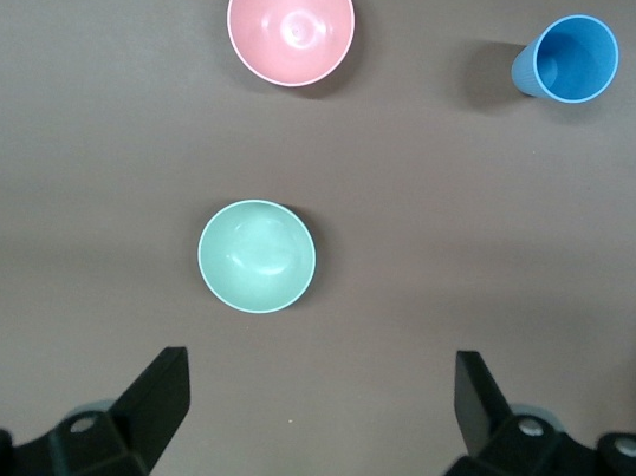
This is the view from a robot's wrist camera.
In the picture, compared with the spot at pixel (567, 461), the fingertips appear higher.
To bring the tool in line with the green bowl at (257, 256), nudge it left.
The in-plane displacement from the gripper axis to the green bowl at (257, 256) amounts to 11.0 centimeters left and 6.6 centimeters down.
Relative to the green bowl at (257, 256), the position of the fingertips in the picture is lower.
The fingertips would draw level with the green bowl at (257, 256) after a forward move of 40.7 centimeters.
